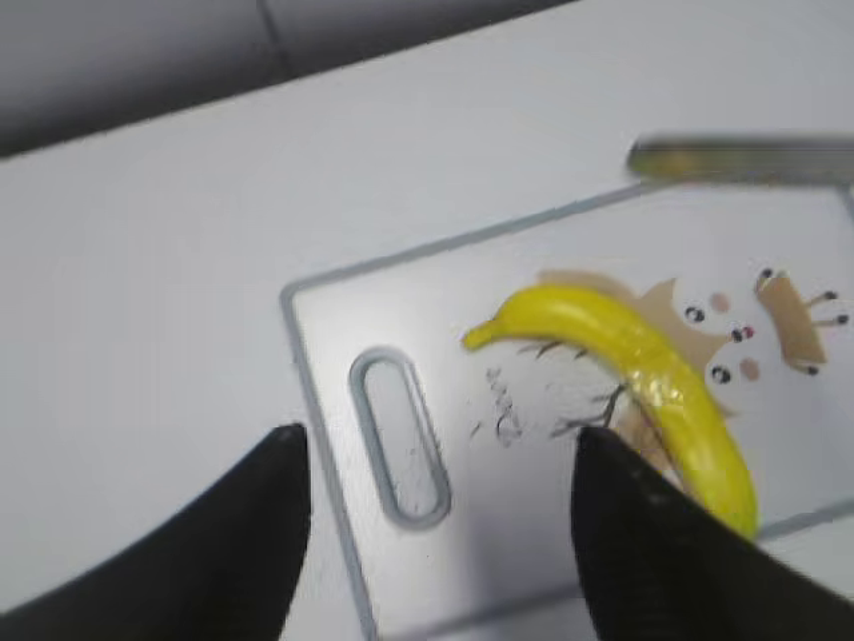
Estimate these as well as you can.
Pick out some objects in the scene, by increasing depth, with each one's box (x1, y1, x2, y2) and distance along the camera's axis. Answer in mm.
- yellow banana: [463, 284, 758, 538], 348 mm
- white cutting board: [283, 187, 854, 638], 371 mm
- knife: [627, 135, 854, 186], 410 mm

